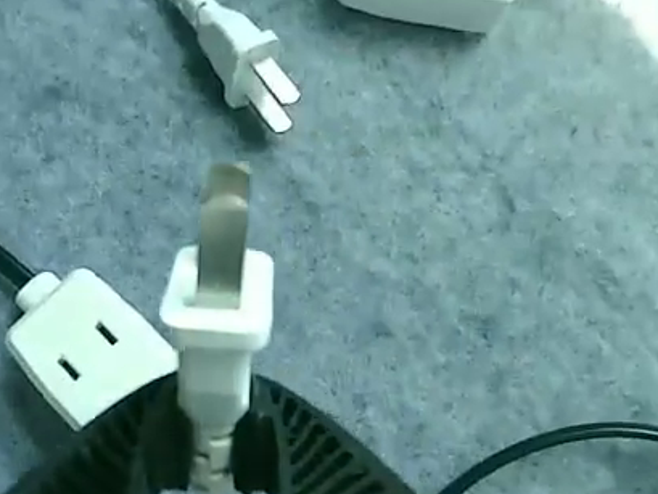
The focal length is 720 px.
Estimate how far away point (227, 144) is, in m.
0.207
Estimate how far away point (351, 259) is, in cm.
20.2
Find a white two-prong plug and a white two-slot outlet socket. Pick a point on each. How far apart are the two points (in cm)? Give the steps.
White two-prong plug: pixel (219, 300), depth ≈ 9.7 cm
White two-slot outlet socket: pixel (90, 345), depth ≈ 17.5 cm
Gap across the image ≈ 3.9 cm
Depth gap = 17.5 − 9.7 = 7.8 cm
Total distance = √(gap across the image² + depth gap²) = √(3.9² + 7.8²) = 8.7 cm
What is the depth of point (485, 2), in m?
0.204
